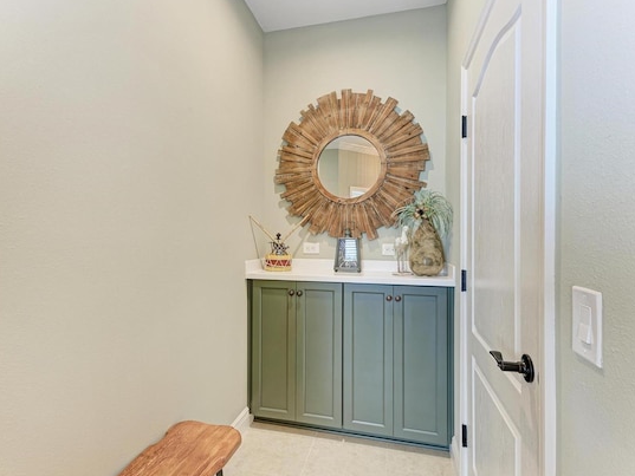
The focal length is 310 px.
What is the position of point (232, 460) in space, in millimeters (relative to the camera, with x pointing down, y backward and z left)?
(1305, -1848, 499)

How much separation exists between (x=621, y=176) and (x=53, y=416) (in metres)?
1.48

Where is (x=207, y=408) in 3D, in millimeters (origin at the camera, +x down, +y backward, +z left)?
(939, -1735, 606)

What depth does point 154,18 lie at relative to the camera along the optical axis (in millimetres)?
1349

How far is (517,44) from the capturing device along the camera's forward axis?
836mm

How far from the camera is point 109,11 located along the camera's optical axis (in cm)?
113

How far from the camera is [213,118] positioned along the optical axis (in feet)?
5.96

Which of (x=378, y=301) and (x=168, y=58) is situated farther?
(x=378, y=301)

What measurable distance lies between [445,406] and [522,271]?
143 centimetres

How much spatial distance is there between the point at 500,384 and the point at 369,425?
127cm

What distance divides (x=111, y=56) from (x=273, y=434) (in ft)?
7.36

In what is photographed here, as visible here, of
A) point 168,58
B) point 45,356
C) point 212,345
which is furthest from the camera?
point 212,345

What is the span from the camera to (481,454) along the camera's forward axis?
1.23m

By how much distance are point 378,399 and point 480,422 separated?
2.74 ft

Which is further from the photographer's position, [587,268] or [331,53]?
[331,53]

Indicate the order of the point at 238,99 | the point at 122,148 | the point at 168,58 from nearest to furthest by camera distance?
the point at 122,148
the point at 168,58
the point at 238,99

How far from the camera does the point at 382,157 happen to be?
2.31 m

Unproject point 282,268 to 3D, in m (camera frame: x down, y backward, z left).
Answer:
(0.23, -2.31, 0.26)

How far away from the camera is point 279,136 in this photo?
8.33 feet

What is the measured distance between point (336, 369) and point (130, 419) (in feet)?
3.97

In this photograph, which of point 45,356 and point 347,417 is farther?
point 347,417

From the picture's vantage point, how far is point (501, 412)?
985 millimetres

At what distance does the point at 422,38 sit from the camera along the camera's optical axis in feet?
7.41
